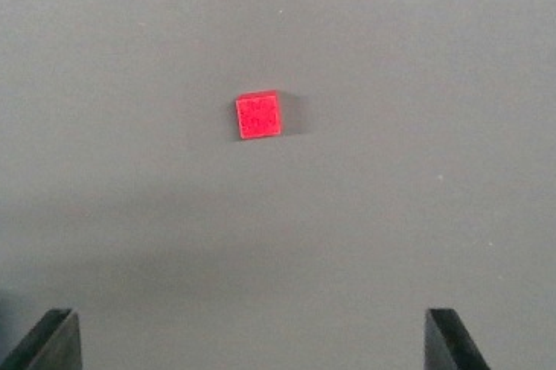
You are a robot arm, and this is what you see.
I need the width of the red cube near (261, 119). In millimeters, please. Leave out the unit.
39
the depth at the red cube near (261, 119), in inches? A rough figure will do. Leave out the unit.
22
